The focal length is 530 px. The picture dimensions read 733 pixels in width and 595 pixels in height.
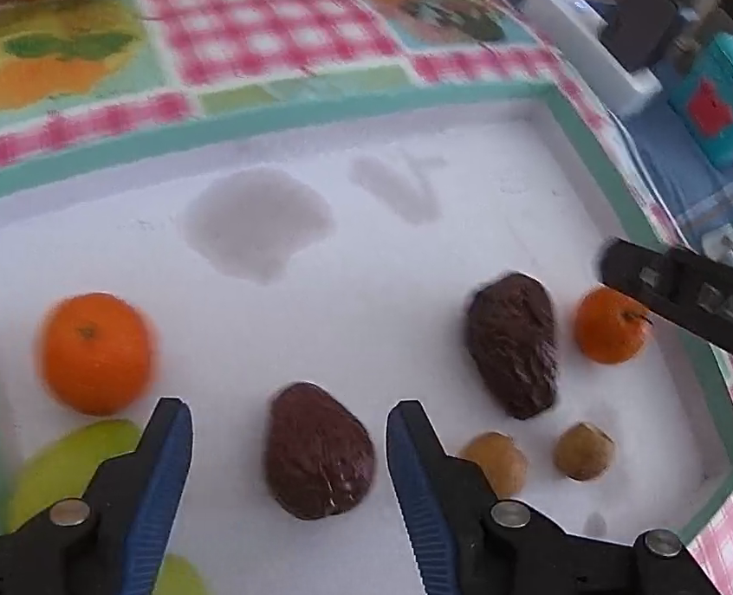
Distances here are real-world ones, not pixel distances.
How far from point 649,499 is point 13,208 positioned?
11.78 inches

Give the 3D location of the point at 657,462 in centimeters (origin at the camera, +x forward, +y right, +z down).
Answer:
(22.0, 14.2, 7.9)

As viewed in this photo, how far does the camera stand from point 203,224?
19.7 centimetres

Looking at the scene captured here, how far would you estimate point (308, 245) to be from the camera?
0.207m

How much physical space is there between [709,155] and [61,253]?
442mm

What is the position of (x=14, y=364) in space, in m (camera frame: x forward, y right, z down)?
(0.153, -0.120, 0.025)

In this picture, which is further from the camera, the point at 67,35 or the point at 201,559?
the point at 67,35

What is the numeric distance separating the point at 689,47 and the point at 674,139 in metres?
0.203

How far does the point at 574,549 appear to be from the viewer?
0.256 feet

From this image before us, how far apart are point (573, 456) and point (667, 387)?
0.090 m

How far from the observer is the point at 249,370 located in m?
0.180

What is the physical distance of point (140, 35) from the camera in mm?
225

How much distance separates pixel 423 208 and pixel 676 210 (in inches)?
7.73

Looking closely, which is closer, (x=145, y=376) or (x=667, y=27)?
(x=145, y=376)

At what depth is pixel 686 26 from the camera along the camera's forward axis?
0.278m

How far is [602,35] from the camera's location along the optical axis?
1.032ft

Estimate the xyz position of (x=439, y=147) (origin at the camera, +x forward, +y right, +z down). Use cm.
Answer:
(25.1, 3.7, -7.2)

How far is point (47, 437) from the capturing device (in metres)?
0.148

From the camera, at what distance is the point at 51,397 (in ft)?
0.505

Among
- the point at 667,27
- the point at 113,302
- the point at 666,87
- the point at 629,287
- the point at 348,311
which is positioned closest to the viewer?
the point at 113,302

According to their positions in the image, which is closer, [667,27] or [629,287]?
[629,287]

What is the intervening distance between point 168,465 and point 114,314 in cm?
6.9

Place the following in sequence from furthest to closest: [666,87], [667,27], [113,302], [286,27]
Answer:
[666,87], [667,27], [286,27], [113,302]
